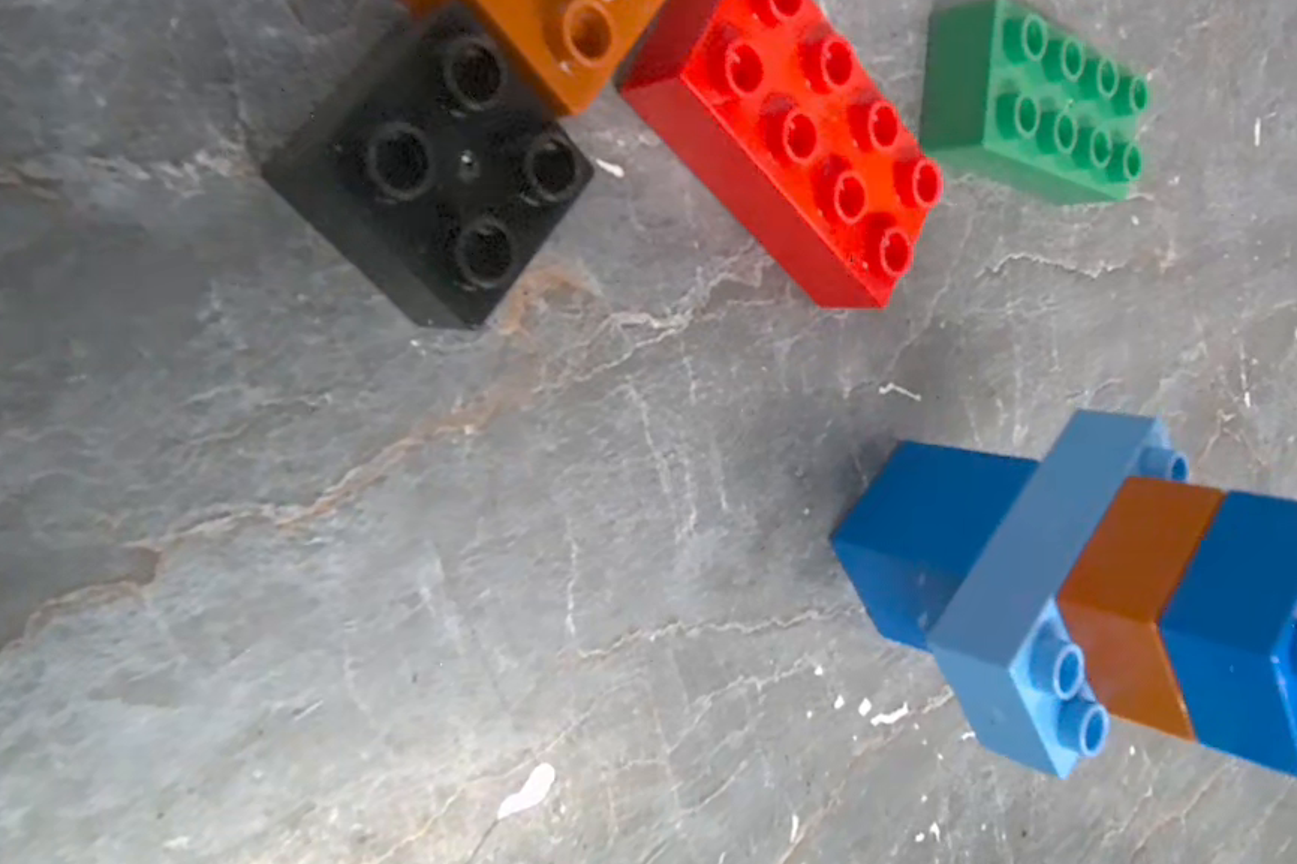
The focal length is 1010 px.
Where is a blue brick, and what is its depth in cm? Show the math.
Location: (914, 530)
Endpoints: (867, 611), (966, 449)
Size in the image = √((966 − 867)² + (611 − 449)²) = 190 px
Actual size ≈ 4.1 cm
Depth = focal length × actual size ÷ size in the image = 1010 × 4.1 ÷ 190 = 21.8 cm
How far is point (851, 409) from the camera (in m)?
0.23
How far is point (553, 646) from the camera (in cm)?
17.9
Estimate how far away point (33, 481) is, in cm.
12.7
